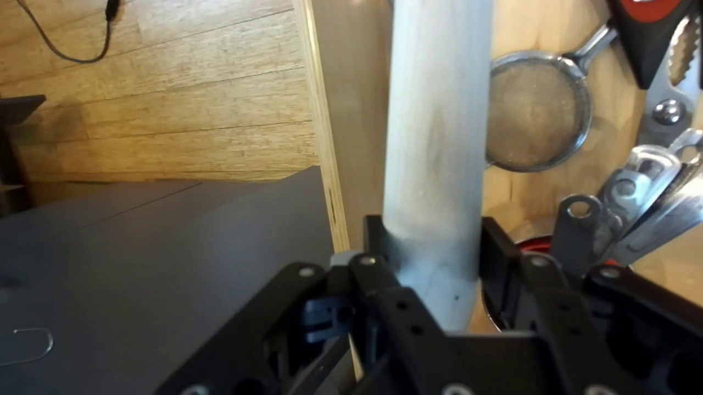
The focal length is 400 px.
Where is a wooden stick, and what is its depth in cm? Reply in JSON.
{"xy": [440, 58], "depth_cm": 14.2}
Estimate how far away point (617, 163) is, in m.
0.242
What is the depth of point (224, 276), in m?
0.535
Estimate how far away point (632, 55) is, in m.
0.216
